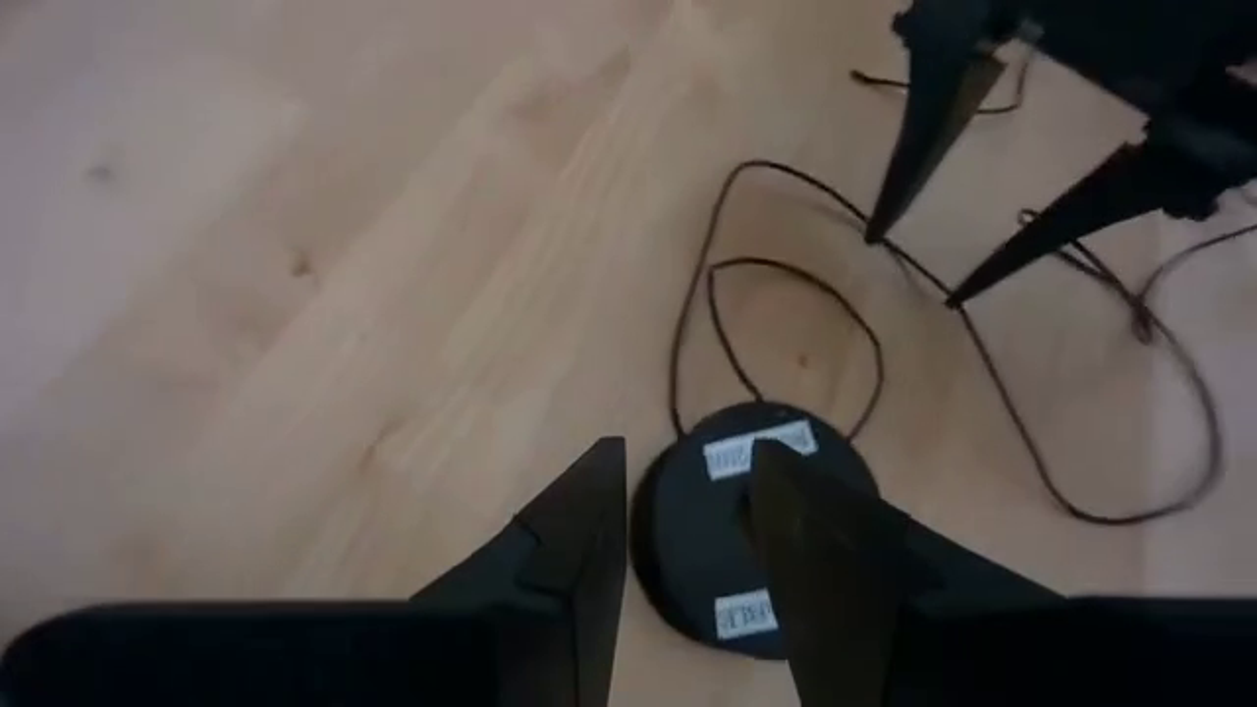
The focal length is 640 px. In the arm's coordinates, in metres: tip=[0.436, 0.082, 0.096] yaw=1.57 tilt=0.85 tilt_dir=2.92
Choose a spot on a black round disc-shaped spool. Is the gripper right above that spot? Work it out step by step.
Black round disc-shaped spool: pixel (700, 576)
Where the gripper would land: (594, 563)
Gap right in the image: about 0.024 m
Gap up in the image: about -0.007 m
Image right, in the arm's axes = (cos(yaw), sin(yaw)) = (cos(1.57), sin(1.57)) = (0.001, 1.000)
Image up, in the arm's axes = (-sin(yaw), cos(yaw)) = (-1.000, 0.001)
Move = gap right * image right + gap up * image up = 0.024 * (0.001, 1.000) + (-0.007) * (-1.000, 0.001) = (0.007, 0.024) m
New position = tip + move = (0.436, 0.082) + (0.007, 0.024) = (0.443, 0.106) m
Distance to move = sqrt(0.007^2 + 0.024^2) = 0.025 m
Lined up (within 0.02 m)? 0.025 >= 0.02, so no
